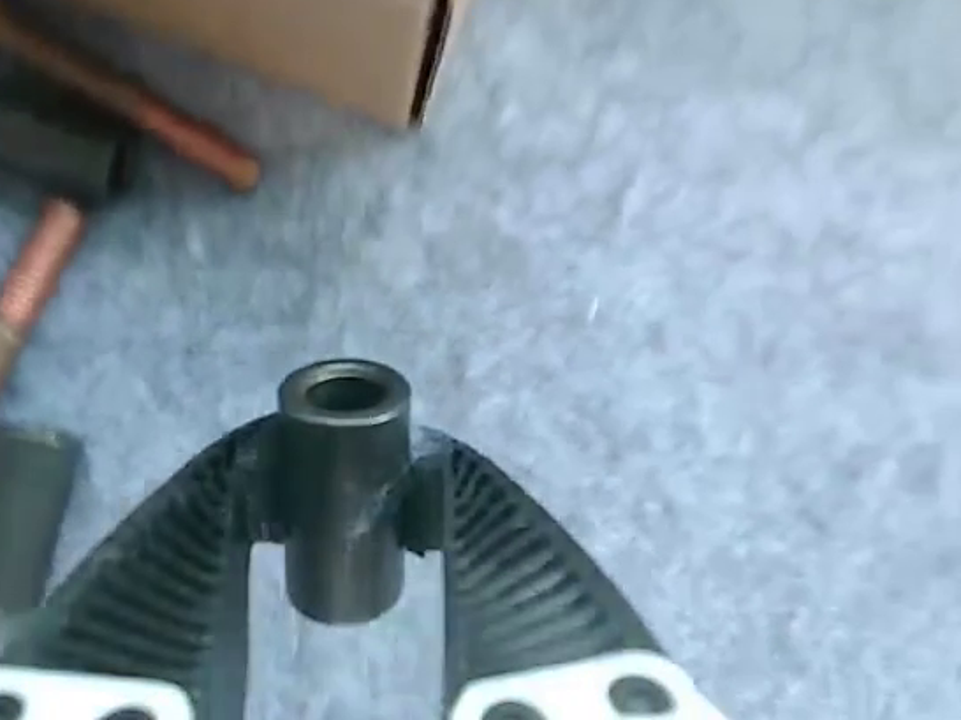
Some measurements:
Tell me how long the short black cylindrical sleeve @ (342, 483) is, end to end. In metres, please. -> I'd put the short black cylindrical sleeve @ (342, 483) at 0.038 m.
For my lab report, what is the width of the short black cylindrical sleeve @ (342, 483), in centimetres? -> roughly 1.5 cm
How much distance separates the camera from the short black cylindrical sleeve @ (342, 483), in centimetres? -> The depth is 10.3 cm.
